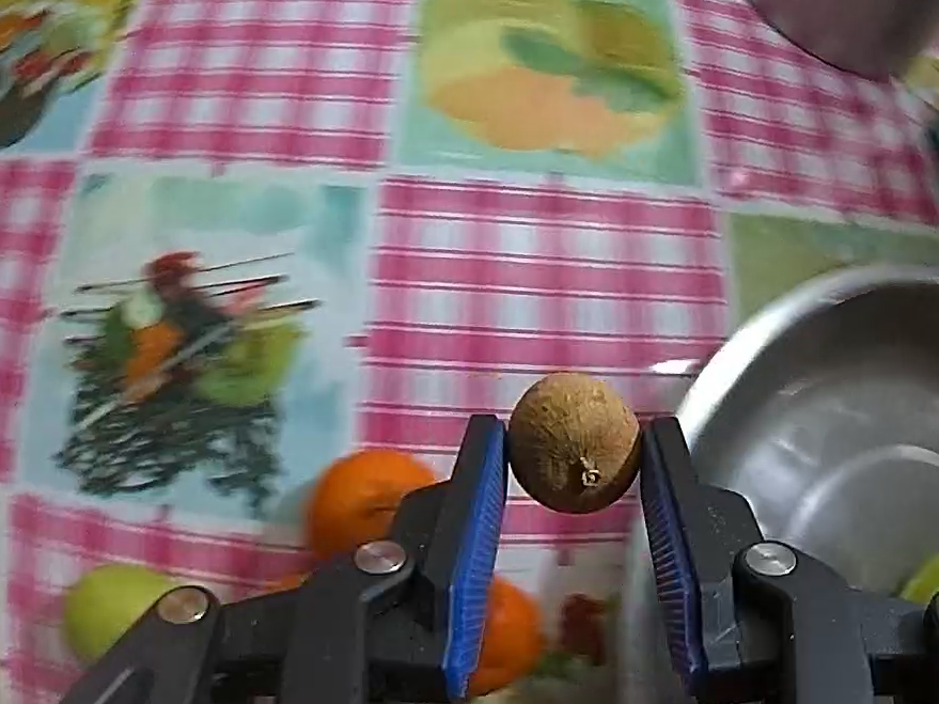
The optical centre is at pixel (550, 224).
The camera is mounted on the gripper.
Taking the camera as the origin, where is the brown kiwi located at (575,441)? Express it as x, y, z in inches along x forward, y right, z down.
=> (4.4, 0.1, 1.2)
